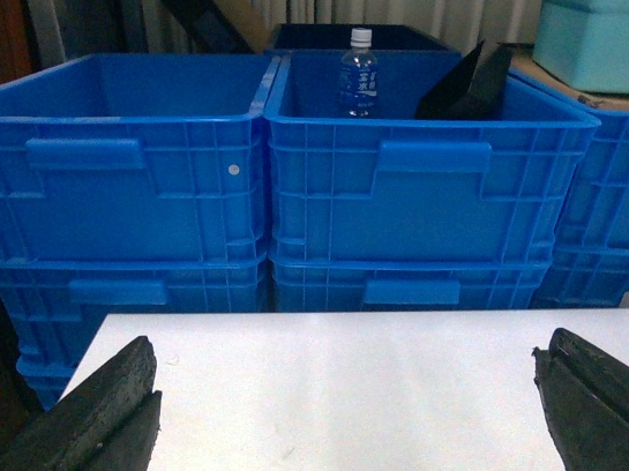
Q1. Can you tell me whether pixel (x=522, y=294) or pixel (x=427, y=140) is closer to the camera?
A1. pixel (x=427, y=140)

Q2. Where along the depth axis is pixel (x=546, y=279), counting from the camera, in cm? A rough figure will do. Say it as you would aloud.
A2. fifty-six centimetres

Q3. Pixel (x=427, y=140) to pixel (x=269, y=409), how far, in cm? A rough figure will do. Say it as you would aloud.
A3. twenty-eight centimetres

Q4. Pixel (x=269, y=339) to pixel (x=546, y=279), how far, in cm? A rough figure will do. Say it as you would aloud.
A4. thirty-four centimetres

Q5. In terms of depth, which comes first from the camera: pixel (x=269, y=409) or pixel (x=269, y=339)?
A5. pixel (x=269, y=409)

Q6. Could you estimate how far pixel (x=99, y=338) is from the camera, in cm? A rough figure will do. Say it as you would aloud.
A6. forty-seven centimetres

